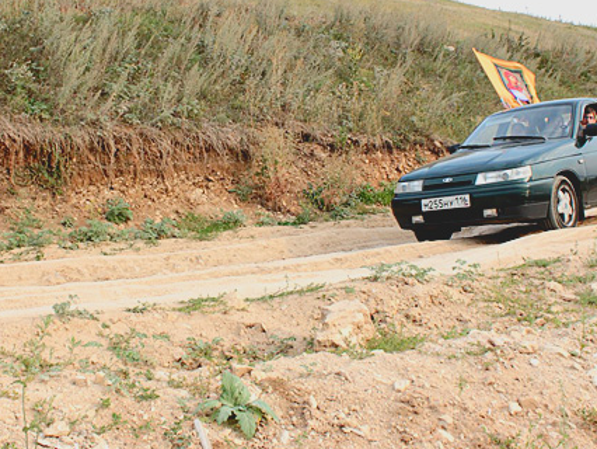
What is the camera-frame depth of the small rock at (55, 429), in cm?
305.1
